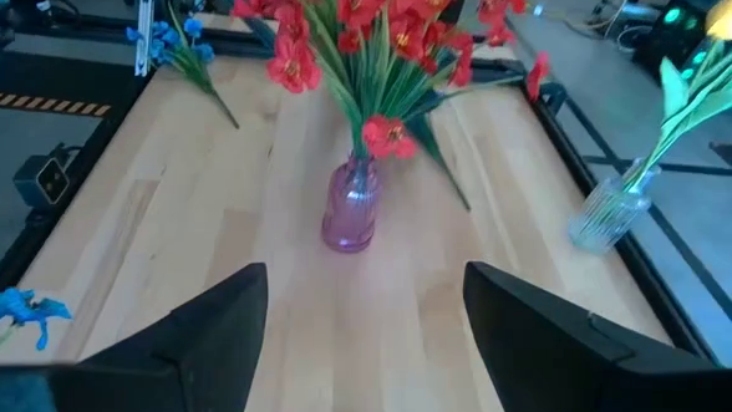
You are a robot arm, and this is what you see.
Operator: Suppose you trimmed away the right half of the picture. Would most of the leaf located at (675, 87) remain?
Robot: no
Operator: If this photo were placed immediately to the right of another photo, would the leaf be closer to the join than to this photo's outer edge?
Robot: no
